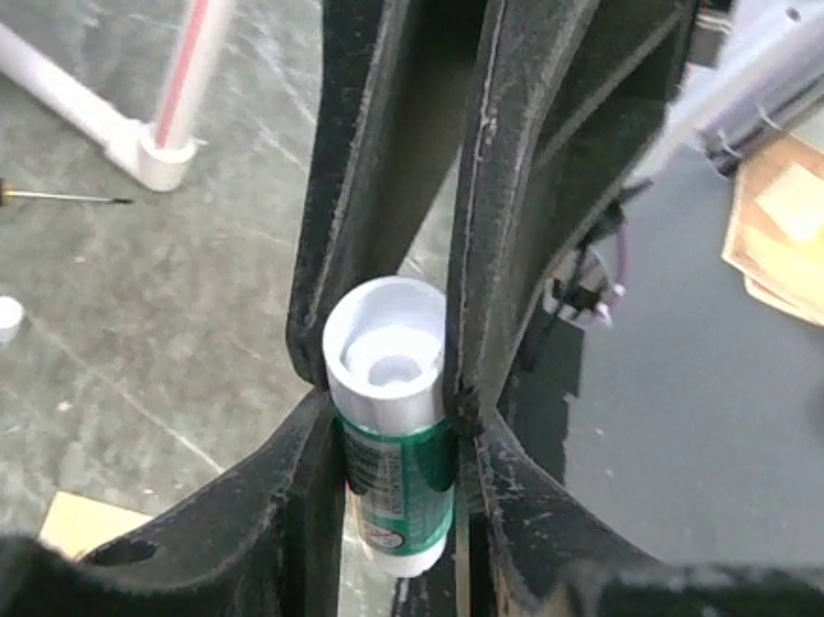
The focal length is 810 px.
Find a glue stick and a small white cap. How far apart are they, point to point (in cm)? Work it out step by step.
Glue stick: pixel (389, 316), depth ≈ 11.6 cm
Small white cap: pixel (0, 312), depth ≈ 45.4 cm
Offset across the image ≈ 24.0 cm
Depth offset = 45.4 − 11.6 = 33.8 cm
Distance = √(offset across the image² + depth offset²) = √(24.0² + 33.8²) = 41.5 cm
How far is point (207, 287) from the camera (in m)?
0.543
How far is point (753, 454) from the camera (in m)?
0.724
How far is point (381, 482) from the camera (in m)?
0.129
